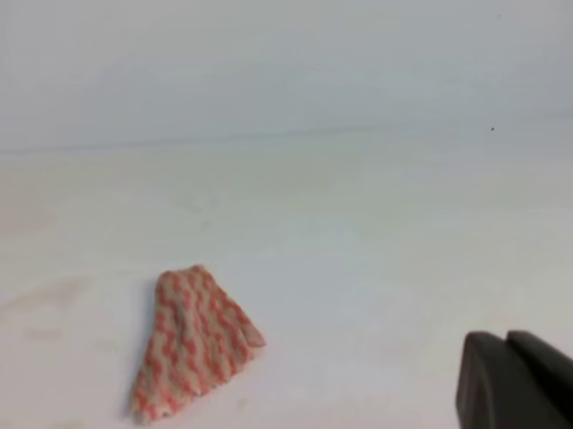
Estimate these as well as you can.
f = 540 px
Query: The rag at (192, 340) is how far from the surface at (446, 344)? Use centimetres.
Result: 17.5 cm
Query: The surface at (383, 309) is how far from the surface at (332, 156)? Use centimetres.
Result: 22.1 cm
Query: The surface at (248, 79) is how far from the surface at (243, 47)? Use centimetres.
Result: 3.4 cm
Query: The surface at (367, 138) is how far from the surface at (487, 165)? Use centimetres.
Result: 12.9 cm
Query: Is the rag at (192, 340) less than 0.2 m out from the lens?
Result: no
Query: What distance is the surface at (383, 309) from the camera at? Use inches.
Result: 16.0 in
